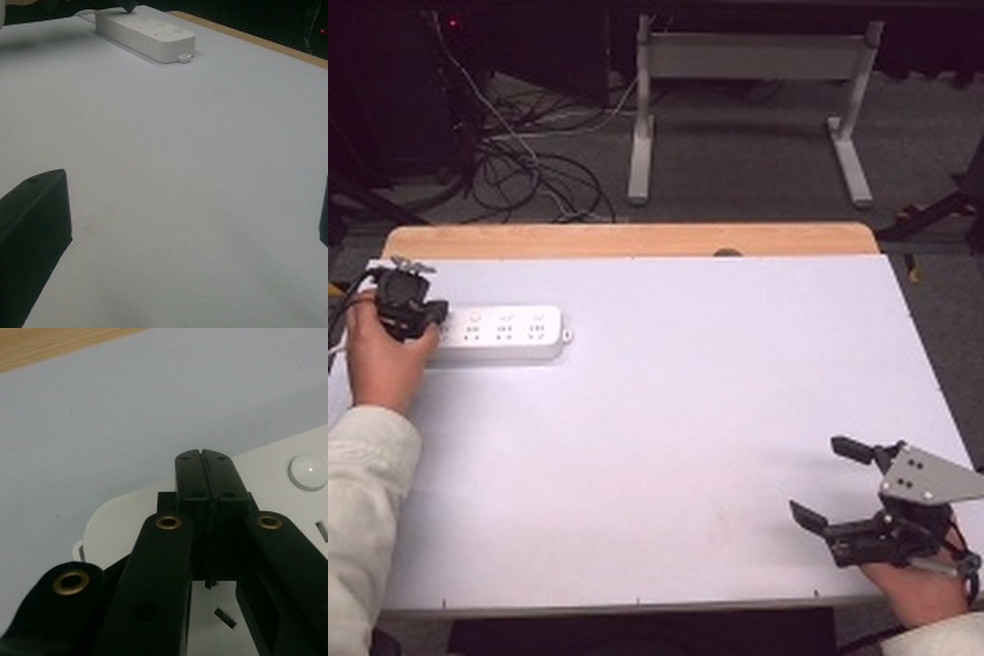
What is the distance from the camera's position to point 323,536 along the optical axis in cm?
9.8

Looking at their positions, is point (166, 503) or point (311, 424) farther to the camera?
point (311, 424)

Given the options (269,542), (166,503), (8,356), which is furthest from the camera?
(8,356)

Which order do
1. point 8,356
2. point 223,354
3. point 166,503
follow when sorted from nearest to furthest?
1. point 166,503
2. point 223,354
3. point 8,356

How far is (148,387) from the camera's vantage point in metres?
0.18

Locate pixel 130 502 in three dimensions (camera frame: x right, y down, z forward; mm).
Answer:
(-12, 4, 113)

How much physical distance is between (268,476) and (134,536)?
0.179ft

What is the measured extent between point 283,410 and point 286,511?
0.08m

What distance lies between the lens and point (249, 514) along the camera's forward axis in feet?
0.26

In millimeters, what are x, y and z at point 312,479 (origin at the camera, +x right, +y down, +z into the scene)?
(54, -5, 106)

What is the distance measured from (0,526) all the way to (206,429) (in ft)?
0.38

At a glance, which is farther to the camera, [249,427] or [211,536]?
[249,427]

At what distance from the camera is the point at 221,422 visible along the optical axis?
6.30 inches

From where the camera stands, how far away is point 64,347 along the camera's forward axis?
0.22 m

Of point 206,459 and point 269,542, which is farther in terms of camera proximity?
point 206,459

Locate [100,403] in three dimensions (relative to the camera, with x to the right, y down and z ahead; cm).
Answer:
(-3.7, -5.2, 17.5)

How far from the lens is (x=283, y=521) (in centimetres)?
7.5

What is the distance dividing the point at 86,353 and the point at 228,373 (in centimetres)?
9.2

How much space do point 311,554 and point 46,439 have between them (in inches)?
5.94

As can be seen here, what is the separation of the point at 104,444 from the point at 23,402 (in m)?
0.06

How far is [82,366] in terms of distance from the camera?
0.19 metres

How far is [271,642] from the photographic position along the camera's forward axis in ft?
0.20

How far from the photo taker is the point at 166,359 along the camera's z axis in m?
0.18
